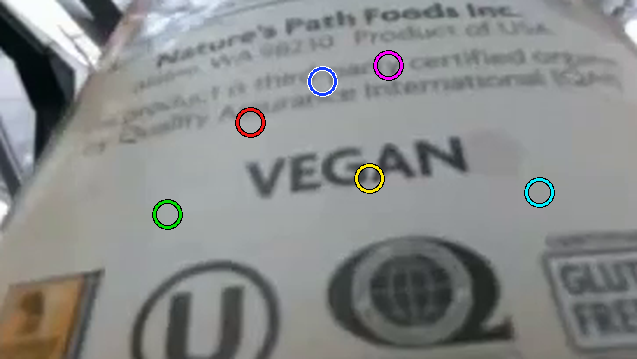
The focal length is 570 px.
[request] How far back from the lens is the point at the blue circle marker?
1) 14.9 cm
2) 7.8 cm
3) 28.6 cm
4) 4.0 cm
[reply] 2
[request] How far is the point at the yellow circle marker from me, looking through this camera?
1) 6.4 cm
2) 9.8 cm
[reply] 1
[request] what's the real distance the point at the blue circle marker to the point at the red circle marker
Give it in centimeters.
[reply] 1.2 cm
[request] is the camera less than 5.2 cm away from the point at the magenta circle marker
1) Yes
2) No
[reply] 2
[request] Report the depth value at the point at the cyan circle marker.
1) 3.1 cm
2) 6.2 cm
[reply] 2
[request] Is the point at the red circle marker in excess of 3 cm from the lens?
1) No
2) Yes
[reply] 2
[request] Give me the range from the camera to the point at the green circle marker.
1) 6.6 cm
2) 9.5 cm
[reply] 1
